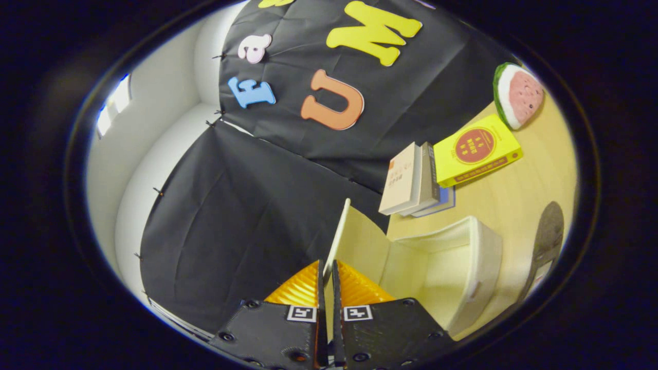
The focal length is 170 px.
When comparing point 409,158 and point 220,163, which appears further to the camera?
point 220,163

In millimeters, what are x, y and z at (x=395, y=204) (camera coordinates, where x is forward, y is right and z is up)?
(523, 205, -65)

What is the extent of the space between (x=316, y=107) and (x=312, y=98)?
65 mm

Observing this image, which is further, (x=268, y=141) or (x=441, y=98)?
(x=268, y=141)

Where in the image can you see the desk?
(524,195)

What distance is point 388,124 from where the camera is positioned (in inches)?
28.07

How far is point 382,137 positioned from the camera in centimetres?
79.2

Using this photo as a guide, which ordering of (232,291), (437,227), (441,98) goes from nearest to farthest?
1. (437,227)
2. (441,98)
3. (232,291)

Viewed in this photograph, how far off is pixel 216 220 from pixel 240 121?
2.993ft

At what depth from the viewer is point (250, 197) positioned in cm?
96.9

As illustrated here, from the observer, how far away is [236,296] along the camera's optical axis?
62.1 cm

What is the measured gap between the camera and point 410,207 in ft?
1.619

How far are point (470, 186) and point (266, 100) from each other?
1167 millimetres

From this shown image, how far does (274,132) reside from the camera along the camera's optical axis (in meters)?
1.065

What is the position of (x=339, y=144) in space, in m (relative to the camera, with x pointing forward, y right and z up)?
(0.941, 0.030, 0.292)

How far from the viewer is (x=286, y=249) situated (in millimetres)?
880

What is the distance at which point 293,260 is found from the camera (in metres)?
0.860

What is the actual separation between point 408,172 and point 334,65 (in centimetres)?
63.3
